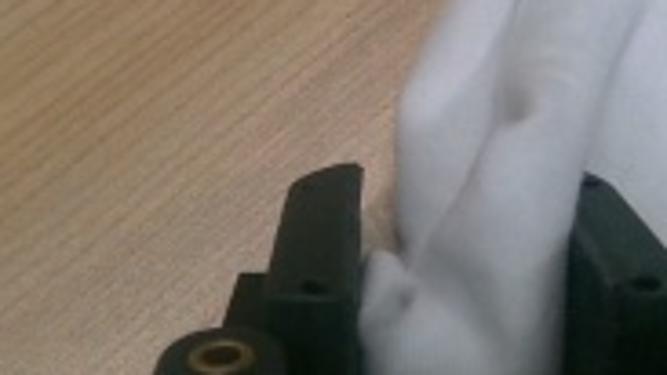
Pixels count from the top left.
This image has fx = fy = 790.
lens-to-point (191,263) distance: 11.6 cm
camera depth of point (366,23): 12.9 cm
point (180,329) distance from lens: 11.3 cm
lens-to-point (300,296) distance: 7.5 cm
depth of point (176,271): 11.6 cm
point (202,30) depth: 12.9 cm
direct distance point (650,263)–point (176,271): 6.6 cm
